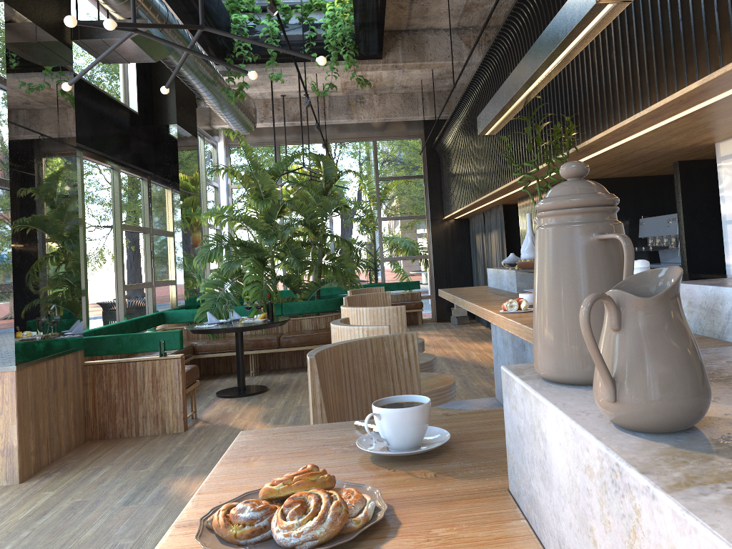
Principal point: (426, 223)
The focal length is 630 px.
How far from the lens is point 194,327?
6552 millimetres

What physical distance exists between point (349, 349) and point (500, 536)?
113cm

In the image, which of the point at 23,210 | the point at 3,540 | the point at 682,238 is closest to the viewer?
the point at 3,540

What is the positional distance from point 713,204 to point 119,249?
6257 millimetres

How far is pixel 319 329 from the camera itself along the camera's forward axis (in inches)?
322

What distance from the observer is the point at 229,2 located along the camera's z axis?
794cm

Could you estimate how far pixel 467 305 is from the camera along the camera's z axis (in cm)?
381

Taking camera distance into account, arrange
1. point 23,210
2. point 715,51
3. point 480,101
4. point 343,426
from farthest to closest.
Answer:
point 480,101 → point 23,210 → point 715,51 → point 343,426

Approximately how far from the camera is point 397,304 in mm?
12053

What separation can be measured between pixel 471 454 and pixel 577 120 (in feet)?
13.2

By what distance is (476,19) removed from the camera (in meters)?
8.51

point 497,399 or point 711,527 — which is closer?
point 711,527

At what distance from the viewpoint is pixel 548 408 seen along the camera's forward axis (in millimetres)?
576

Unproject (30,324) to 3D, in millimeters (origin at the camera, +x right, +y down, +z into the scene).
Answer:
(-2793, 713, 4476)

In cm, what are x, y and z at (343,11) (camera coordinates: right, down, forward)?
(-93, -238, 710)

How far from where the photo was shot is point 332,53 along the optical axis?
25.4 ft

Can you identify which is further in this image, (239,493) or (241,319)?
(241,319)

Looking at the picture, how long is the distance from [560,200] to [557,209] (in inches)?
0.4

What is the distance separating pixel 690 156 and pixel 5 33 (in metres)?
5.30

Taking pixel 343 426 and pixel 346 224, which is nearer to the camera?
pixel 343 426

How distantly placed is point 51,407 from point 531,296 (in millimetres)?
3775

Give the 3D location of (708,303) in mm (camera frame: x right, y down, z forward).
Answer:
(820, 232, 1844)

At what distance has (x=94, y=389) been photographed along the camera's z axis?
5246mm
